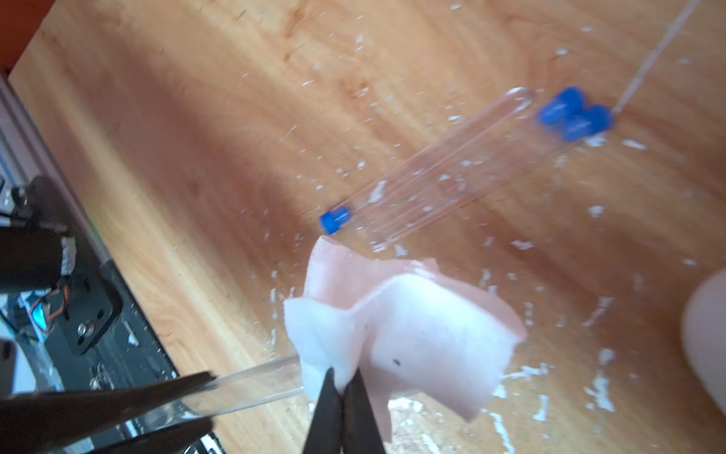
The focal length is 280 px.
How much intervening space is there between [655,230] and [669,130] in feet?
0.186

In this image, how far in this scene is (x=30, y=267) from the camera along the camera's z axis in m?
0.240

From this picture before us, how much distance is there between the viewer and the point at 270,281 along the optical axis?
226 millimetres

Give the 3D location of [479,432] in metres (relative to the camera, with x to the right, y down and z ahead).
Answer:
(0.074, 0.123, 0.185)

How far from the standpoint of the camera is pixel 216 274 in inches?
9.37

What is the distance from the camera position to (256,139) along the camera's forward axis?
241 millimetres

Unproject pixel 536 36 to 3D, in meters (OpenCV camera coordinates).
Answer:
(0.119, -0.122, 0.198)

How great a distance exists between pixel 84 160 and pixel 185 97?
0.489 ft

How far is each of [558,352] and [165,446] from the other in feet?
0.689

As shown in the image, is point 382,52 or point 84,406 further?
point 382,52

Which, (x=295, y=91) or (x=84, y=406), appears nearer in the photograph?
(x=84, y=406)

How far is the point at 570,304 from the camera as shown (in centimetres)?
18.1

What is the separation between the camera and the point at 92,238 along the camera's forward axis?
0.903 ft

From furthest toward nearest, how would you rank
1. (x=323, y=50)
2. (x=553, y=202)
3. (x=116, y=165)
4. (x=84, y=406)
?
1. (x=116, y=165)
2. (x=323, y=50)
3. (x=553, y=202)
4. (x=84, y=406)

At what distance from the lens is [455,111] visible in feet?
0.674

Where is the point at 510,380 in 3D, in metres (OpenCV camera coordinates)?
(0.093, 0.091, 0.184)

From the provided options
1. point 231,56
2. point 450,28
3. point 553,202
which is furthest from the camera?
point 231,56

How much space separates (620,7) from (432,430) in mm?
285

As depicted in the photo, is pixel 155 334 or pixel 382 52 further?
pixel 155 334

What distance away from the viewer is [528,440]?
0.179m

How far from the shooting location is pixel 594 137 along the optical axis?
18.6cm

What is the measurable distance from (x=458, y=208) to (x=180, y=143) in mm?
262
